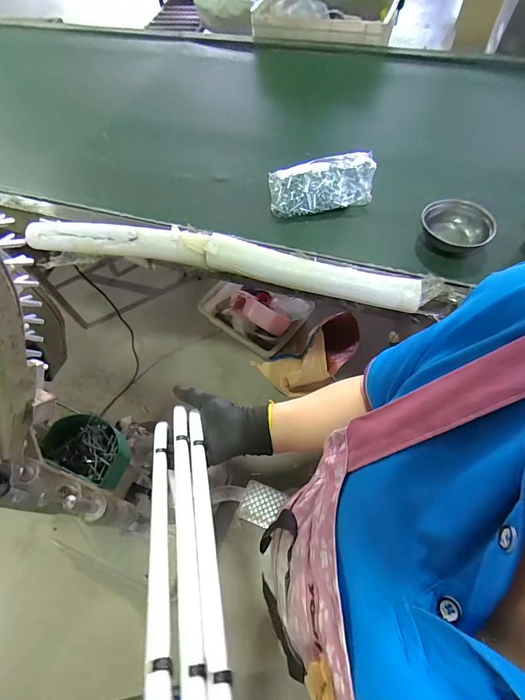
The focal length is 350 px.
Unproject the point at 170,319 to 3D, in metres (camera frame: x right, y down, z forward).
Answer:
(-0.484, -0.159, 1.847)

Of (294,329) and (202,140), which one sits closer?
(202,140)

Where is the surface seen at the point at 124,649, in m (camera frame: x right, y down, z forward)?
(-0.500, 1.089, 1.272)

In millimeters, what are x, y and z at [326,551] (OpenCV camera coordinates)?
(44, 140, 244)

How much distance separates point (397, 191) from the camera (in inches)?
38.16

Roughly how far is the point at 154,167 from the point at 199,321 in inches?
36.62

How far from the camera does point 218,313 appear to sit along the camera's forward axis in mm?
1981

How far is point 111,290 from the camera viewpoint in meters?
2.059

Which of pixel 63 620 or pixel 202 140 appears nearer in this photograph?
pixel 202 140

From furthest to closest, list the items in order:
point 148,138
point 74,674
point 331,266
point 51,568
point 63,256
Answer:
point 51,568 → point 74,674 → point 148,138 → point 63,256 → point 331,266

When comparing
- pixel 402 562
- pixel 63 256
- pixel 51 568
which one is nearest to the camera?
pixel 402 562

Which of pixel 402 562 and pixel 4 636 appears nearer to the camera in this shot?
pixel 402 562

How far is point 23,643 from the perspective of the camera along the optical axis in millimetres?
1275

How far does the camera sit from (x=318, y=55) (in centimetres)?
153.8

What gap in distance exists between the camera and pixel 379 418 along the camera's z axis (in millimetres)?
244

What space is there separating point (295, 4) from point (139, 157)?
51.34 inches

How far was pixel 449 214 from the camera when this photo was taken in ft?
2.764

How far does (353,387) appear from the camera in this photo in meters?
0.451

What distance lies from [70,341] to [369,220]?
61.48 inches

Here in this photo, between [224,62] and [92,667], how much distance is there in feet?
7.779

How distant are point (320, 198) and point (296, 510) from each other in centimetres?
74.7

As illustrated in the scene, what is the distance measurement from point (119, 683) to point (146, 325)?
1.432 m

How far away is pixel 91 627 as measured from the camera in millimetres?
1331
